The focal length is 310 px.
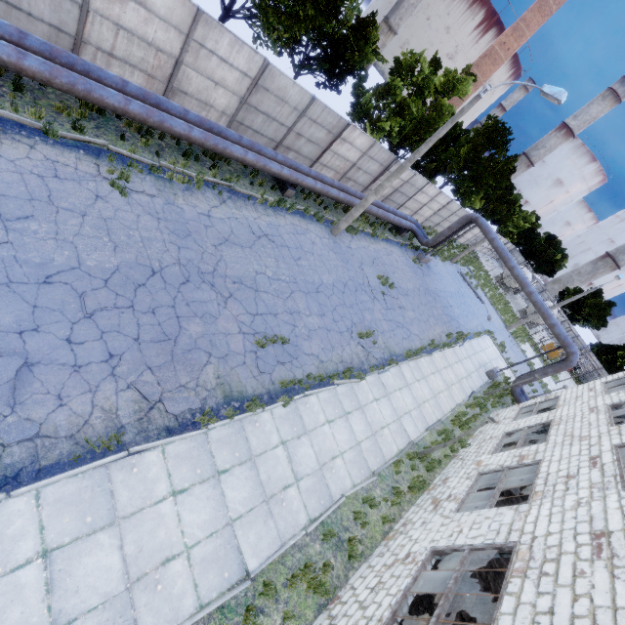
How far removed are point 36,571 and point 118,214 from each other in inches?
312

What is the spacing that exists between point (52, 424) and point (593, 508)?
35.3 feet

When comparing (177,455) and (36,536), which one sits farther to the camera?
(177,455)

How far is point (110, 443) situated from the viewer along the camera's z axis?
6.04m

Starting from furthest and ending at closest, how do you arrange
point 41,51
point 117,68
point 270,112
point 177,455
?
point 270,112, point 117,68, point 41,51, point 177,455

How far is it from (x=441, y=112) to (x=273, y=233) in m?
26.0

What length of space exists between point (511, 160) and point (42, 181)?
33.1 metres

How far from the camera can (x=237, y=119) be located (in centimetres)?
1445

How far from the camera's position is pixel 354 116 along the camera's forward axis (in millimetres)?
21781

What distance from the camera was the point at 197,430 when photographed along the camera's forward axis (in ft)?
23.8

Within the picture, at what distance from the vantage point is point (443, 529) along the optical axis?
27.1 feet

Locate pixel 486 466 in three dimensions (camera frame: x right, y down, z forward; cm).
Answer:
(630, 556, 1129)

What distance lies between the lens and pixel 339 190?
17.8m

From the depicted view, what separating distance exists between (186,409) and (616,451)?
37.0ft

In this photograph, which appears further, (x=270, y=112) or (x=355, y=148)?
(x=355, y=148)

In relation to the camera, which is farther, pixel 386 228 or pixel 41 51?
pixel 386 228

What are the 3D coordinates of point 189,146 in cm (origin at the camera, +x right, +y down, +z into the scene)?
(-493, -666, 1257)

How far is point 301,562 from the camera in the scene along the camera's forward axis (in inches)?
287

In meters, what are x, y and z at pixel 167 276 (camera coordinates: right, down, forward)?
(-4.09, -1.01, 8.81)

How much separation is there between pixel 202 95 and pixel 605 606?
17.9 metres

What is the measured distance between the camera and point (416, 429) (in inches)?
515

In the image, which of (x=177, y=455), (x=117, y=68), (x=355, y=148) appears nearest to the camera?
(x=177, y=455)

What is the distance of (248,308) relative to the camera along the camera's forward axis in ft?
33.7
